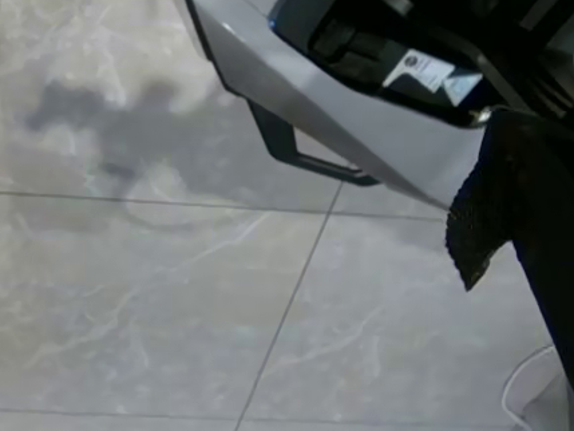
Which one is closer to the lens, pixel x=250, y=79 or pixel x=388, y=391, in this image?
Answer: pixel x=250, y=79
Checking: how far is pixel x=272, y=42 from my camera right now? Give it in centimeters.
Answer: roughly 81.2 cm
Checking: how far is pixel x=399, y=257 from my camera right now? Give it in centimeters.
Answer: roughly 135.7 cm
So how far away from us is pixel x=363, y=212 in this picture? Give it in centimeters.
Answer: roughly 128.0 cm
I'd like the distance from the camera to pixel x=444, y=32. Give it in centimeters.
Answer: roughly 85.8 cm
How distant is pixel x=272, y=42 from pixel x=444, y=32? Give it in centimeters.
Answer: roughly 16.6 cm
Kindly provide the distance between pixel x=3, y=204 and pixel x=250, y=79. Give it in centimeters.
Answer: roughly 47.9 cm
If I'm looking through this camera, how far away is pixel x=3, y=204? Give it in centimeters.
Answer: roughly 114.6 cm
